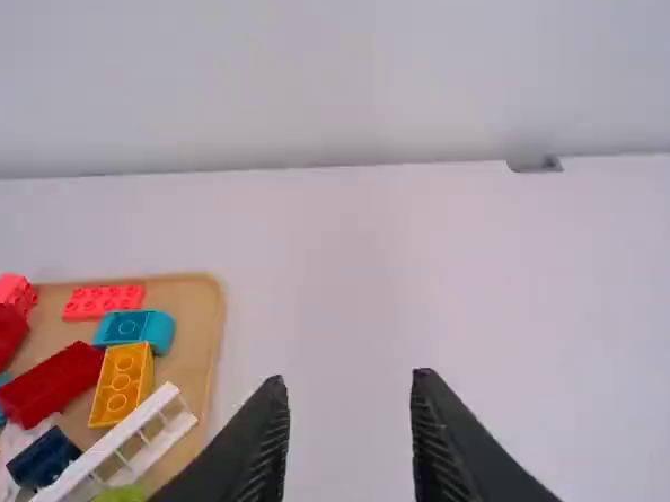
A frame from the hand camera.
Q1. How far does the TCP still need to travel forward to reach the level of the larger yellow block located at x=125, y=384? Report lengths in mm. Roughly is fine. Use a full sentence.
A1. To be level with the larger yellow block located at x=125, y=384, the gripper must still advance 174 mm.

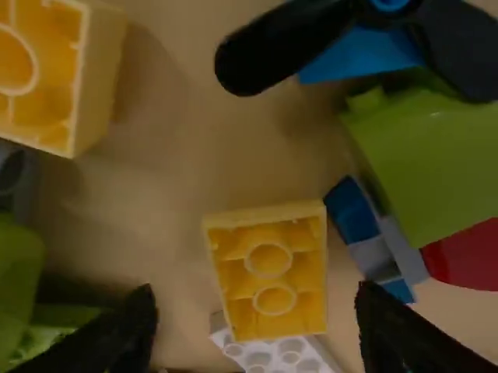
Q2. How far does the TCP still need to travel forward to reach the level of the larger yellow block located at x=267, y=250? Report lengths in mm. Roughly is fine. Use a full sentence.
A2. To be level with the larger yellow block located at x=267, y=250, the gripper must still advance 6 mm.

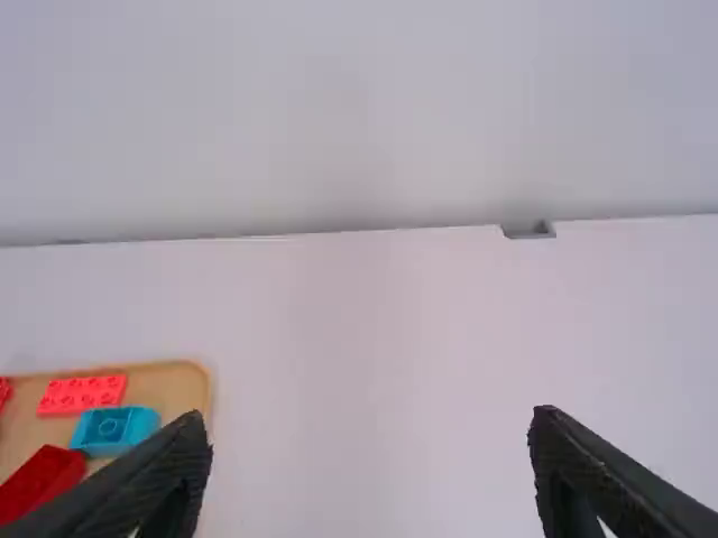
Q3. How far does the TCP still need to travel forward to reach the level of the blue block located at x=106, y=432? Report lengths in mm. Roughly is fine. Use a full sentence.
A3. To be level with the blue block located at x=106, y=432, the gripper must still advance 177 mm.

